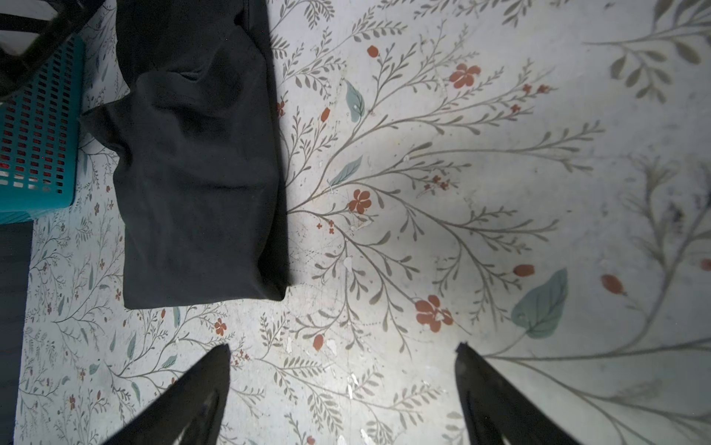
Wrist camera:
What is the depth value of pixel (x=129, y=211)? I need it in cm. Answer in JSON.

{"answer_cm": 26}

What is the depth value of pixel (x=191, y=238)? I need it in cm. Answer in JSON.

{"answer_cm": 20}

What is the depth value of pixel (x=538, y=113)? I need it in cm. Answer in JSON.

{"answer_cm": 12}

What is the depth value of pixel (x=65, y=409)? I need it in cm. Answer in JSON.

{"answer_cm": 35}

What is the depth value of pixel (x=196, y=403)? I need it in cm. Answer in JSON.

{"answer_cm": 7}

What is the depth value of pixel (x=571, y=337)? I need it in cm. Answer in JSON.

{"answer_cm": 11}

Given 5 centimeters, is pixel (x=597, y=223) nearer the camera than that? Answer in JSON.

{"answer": false}

